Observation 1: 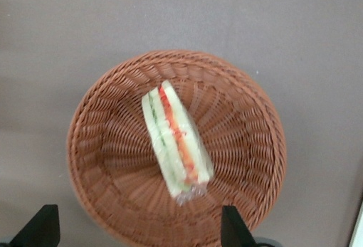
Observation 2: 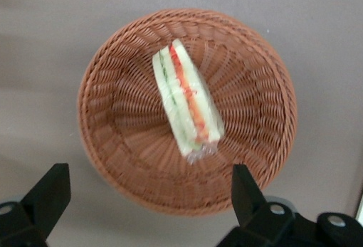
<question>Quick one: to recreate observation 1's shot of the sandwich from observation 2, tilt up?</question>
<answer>Yes</answer>
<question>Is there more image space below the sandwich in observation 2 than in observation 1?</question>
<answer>Yes</answer>
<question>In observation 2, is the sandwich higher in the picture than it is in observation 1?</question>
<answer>Yes</answer>
